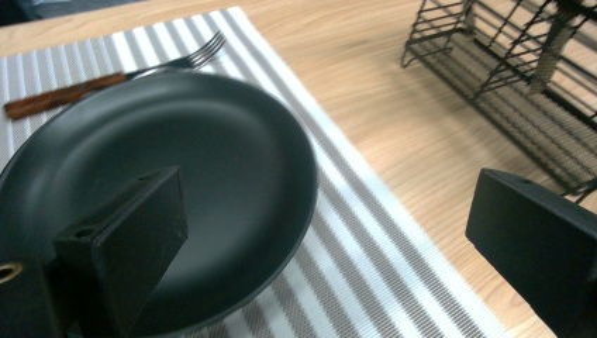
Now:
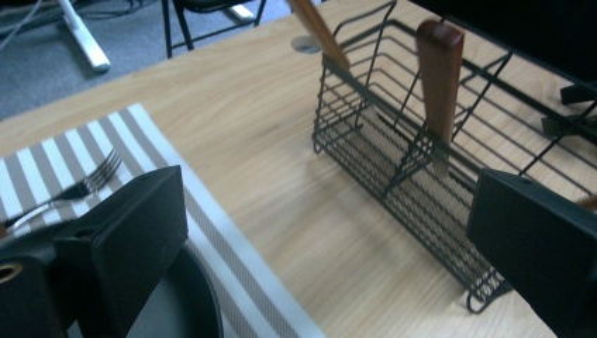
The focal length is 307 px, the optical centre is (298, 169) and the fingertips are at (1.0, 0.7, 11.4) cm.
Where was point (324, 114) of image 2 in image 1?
[422, 29]
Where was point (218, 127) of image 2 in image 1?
[310, 34]
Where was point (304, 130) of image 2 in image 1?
[392, 48]
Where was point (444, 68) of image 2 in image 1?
out of view
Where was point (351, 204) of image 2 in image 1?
[435, 112]
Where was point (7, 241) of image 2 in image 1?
[129, 84]
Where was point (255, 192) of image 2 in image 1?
[343, 88]
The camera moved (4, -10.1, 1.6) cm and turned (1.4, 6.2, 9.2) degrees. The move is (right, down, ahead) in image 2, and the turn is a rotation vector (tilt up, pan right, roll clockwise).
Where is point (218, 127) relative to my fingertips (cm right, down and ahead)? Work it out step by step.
Match in image 1: (310, 34)
Lens distortion: small
Corrected for the turn = (310, 34) rotated by (-1.4, -6.2, -9.2) degrees = (256, 45)
Shift in y = 45 - 127 = -82 px
Pixels from centre = 45 - 169 = -124 px
Depth = (focal length * move down - pixels from centre * move ahead) / shift = (307 * (-10.1) - (-124) * 1.6) / (-82) = (-3100.7 - (-198.4)) / (-82) = -2902.3 / (-82) = 35.4 cm
Right of the camera = (x - centre x) * depth / focal length = (218 - 298) * 35.4 / 307 = -9.2 cm
Down from the camera = (y - centre y) * depth / focal length = (127 - 169) * 35.4 / 307 = -4.8 cm
Offset = (right, down, depth) - fingertips = (-9.2, -4.8, 35.4) - (1.0, 0.7, 11.4) = (-10.2, -5.5, 24.0) cm
Is that point where the fingertips would close? no
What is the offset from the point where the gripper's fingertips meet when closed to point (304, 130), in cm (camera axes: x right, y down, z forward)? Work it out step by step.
Match in image 1: (392, 48)
Lens distortion: small
Corrected for the turn = (392, 48) rotated by (-1.4, -6.2, -9.2) degrees = (337, 49)
Shift in y = 49 - 130 = -81 px
Pixels from centre = 49 - 169 = -120 px
Depth = (focal length * move down - pixels from centre * move ahead) / shift = (307 * (-10.1) - (-120) * 1.6) / (-81) = (-3100.7 - (-192)) / (-81) = -2908.7 / (-81) = 35.9 cm
Right of the camera = (x - centre x) * depth / focal length = (304 - 298) * 35.9 / 307 = 0.7 cm
Down from the camera = (y - centre y) * depth / focal length = (130 - 169) * 35.9 / 307 = -4.6 cm
Offset = (right, down, depth) - fingertips = (0.7, -4.6, 35.9) - (1.0, 0.7, 11.4) = (-0.3, -5.3, 24.5) cm
Is that point where the fingertips would close? no
